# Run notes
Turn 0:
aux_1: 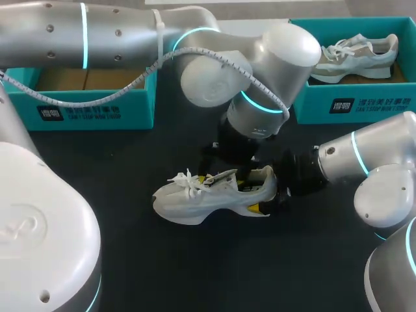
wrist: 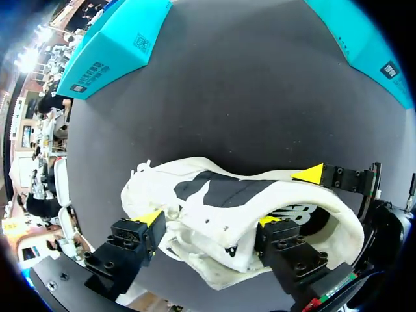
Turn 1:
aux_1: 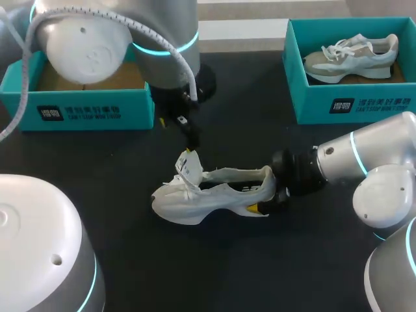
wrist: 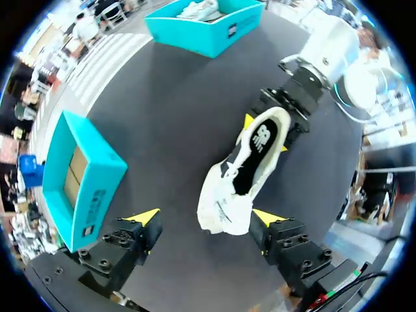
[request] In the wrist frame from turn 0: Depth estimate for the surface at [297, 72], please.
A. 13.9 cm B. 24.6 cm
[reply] A
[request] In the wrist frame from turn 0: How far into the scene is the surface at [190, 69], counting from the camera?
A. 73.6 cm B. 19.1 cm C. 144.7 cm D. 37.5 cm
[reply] B
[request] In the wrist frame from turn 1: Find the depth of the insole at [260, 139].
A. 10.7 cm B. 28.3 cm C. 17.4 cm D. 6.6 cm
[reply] B
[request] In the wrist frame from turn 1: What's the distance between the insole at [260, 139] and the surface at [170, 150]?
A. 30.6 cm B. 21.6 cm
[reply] B
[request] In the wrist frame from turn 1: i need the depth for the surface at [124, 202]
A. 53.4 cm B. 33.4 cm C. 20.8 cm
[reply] B
